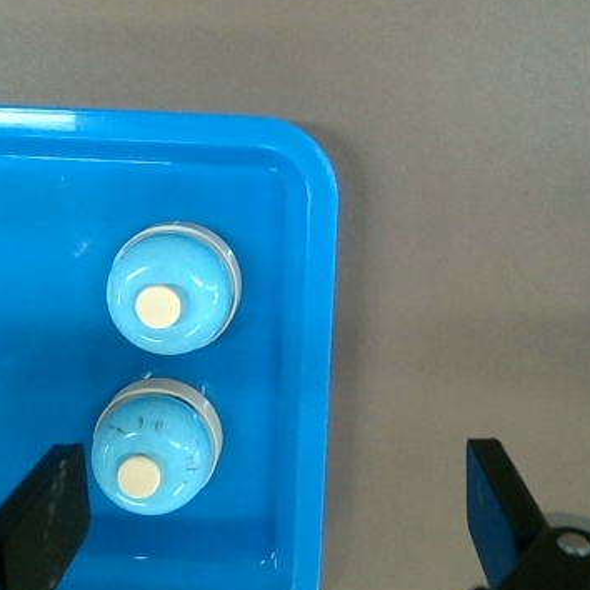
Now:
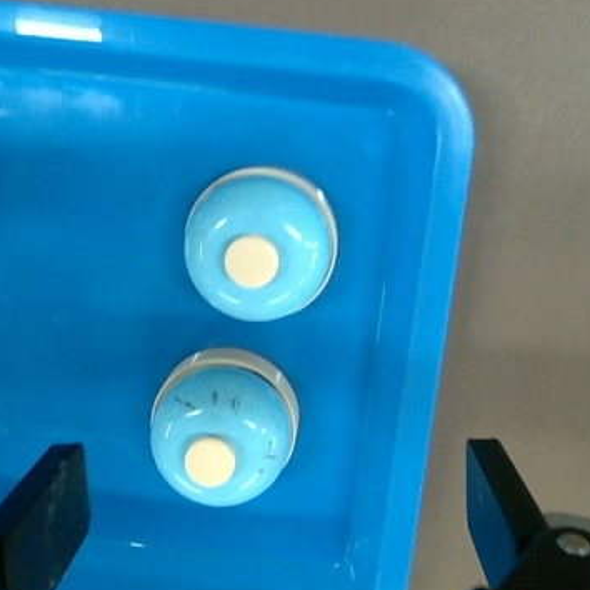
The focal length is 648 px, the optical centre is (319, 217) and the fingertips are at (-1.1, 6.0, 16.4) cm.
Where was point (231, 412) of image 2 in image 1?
[155, 433]
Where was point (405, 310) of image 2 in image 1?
[297, 335]
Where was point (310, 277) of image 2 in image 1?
[215, 313]
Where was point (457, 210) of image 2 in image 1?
[329, 248]
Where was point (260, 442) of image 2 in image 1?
[182, 457]
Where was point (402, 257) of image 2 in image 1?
[294, 289]
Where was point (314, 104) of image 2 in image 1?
[210, 167]
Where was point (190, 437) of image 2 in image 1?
[122, 457]
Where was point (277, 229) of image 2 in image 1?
[180, 277]
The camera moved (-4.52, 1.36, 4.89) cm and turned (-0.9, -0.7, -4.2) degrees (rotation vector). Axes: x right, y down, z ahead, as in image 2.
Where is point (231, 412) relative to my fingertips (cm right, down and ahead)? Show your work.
In image 1: (155, 433)
Lens distortion: small
Without the rotation = (155, 433) rotated by (0.9, 0.7, 4.2) degrees = (149, 409)
Parallax in x = 149 - 231 = -82 px
Pixels from centre = 149 - 319 = -170 px
Depth = (focal length * move right - pixels from centre * move ahead) / parallax = (648 * (-4.52) - (-170) * 4.89) / (-82) = (-2928.96 - (-831.3)) / (-82) = -2097.66 / (-82) = 25.6 cm
Right of the camera = (x - centre x) * depth / focal length = (231 - 319) * 25.6 / 648 = -3.5 cm
Down from the camera = (y - centre y) * depth / focal length = (412 - 217) * 25.6 / 648 = 7.7 cm
From the fingertips = (right, down, depth) - fingertips = (-3.5, 7.7, 25.6) - (-1.1, 6.0, 16.4) = (-2.4, 1.7, 9.2) cm
Would closing now pinch that exact spot? no
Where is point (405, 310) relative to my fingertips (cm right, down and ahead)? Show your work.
In image 1: (297, 335)
Lens distortion: small
Without the rotation = (297, 335) rotated by (0.9, 0.7, 4.2) degrees = (297, 323)
Parallax in x = 297 - 405 = -108 px
Pixels from centre = 297 - 319 = -22 px
Depth = (focal length * move right - pixels from centre * move ahead) / parallax = (648 * (-4.52) - (-22) * 4.89) / (-108) = (-2928.96 - (-107.58)) / (-108) = -2821.38 / (-108) = 26.1 cm
Right of the camera = (x - centre x) * depth / focal length = (405 - 319) * 26.1 / 648 = 3.5 cm
Down from the camera = (y - centre y) * depth / focal length = (310 - 217) * 26.1 / 648 = 3.7 cm
From the fingertips = (right, down, depth) - fingertips = (3.5, 3.7, 26.1) - (-1.1, 6.0, 16.4) = (4.6, -2.3, 9.7) cm
Would closing now pinch that exact spot? no
